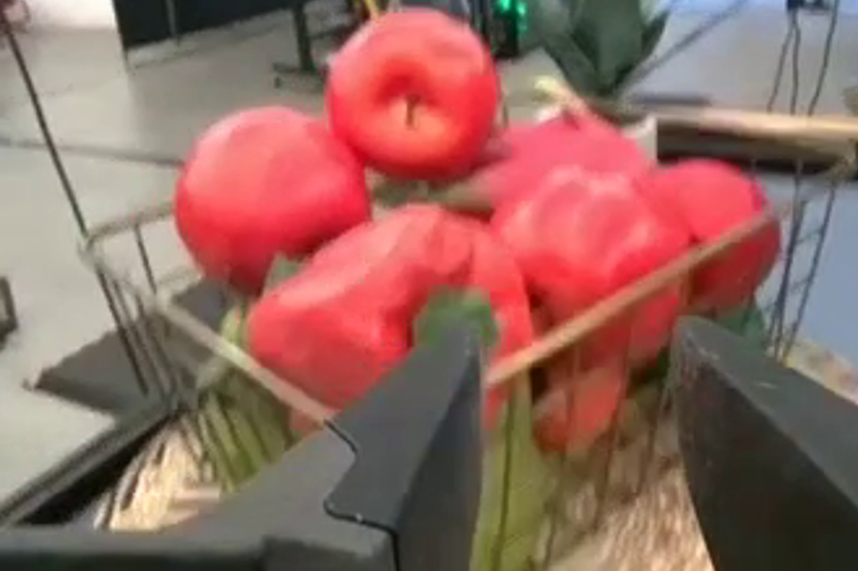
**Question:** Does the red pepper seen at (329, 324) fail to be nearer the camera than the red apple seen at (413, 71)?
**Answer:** no

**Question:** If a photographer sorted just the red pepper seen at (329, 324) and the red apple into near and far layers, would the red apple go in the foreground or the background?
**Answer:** the background

